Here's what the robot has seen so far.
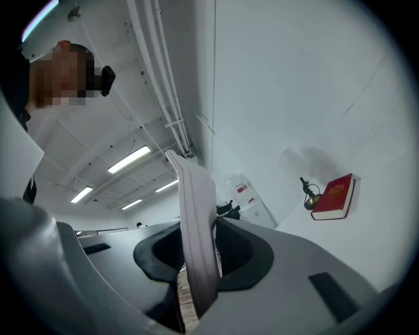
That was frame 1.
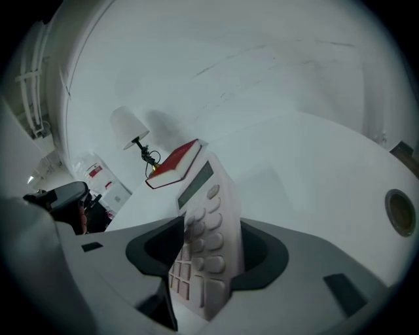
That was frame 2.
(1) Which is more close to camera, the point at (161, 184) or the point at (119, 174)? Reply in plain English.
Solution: The point at (161, 184).
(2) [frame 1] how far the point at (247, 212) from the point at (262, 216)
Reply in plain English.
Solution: It's about 0.22 metres.
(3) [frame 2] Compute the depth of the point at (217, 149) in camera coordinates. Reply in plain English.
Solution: 0.40 metres or so.
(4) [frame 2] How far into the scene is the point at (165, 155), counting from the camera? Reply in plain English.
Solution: Its depth is about 0.60 metres.
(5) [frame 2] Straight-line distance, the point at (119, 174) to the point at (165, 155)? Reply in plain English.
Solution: I get 0.74 metres.
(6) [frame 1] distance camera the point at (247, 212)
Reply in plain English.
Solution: Approximately 1.17 metres.
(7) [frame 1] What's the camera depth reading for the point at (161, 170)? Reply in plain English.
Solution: 4.11 metres or so.
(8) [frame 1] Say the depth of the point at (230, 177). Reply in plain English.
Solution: 1.47 metres from the camera.
